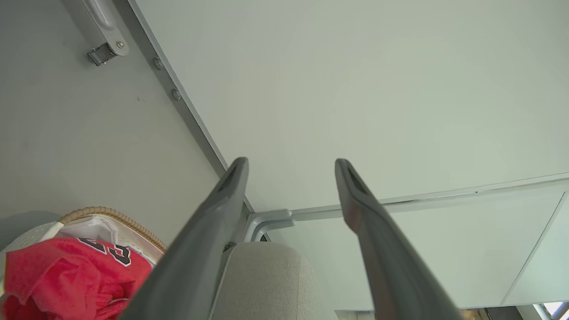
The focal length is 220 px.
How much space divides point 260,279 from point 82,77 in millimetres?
676

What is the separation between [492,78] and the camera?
20.97 inches

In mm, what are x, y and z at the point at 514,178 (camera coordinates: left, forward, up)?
(-792, 703, -31)

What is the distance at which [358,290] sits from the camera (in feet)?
4.107

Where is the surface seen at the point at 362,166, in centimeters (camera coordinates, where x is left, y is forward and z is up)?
(-27.3, 76.7, 1.0)

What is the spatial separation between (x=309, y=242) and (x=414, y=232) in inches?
18.34

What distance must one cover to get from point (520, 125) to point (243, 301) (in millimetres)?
934

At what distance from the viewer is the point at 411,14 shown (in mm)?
486

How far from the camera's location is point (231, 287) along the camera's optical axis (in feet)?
2.001

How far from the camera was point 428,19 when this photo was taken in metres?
0.485

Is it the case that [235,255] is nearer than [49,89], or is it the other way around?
[49,89]

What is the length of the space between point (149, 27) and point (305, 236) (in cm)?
97.5

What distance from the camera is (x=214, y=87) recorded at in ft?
2.157

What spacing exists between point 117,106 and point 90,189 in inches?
9.05

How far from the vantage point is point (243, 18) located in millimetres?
543

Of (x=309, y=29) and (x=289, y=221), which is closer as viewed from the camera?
(x=309, y=29)

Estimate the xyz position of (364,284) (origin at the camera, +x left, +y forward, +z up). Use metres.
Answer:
(-0.450, 1.203, -0.654)

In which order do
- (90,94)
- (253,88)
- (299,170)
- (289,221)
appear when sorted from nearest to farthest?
1. (90,94)
2. (253,88)
3. (299,170)
4. (289,221)

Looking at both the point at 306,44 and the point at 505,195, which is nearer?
the point at 306,44

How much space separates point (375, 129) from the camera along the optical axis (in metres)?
0.678

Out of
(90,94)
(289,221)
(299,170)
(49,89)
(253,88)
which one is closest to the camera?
(49,89)

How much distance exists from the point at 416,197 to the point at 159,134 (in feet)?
3.063

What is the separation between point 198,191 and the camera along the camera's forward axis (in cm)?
78.3
